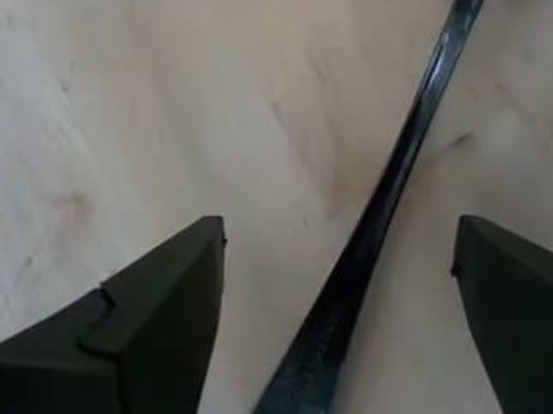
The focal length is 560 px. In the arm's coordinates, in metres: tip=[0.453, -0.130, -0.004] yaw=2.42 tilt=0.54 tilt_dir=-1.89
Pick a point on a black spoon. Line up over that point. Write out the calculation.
Black spoon: at (418, 119)
Going straight down, the gripper lands at: (349, 237)
Error right in the image: about 0.014 m
Error up in the image: about 0.025 m
Image right, in the arm's axes = (cos(yaw), sin(yaw)) = (cos(2.42), sin(2.42)) = (-0.751, 0.661)
Image up, in the arm's axes = (-sin(yaw), cos(yaw)) = (-0.661, -0.751)
Move = error right * image right + error up * image up = 0.014 * (-0.751, 0.661) + 0.025 * (-0.661, -0.751) = (-0.027, -0.010) m
Target = tip + move = (0.453, -0.130) + (-0.027, -0.010) = (0.426, -0.140) m
Distance to move = sqrt((-0.027)^2 + (-0.010)^2) = 0.029 m
Lined up before the move (within 0.02 m)? 0.029 >= 0.02, so no
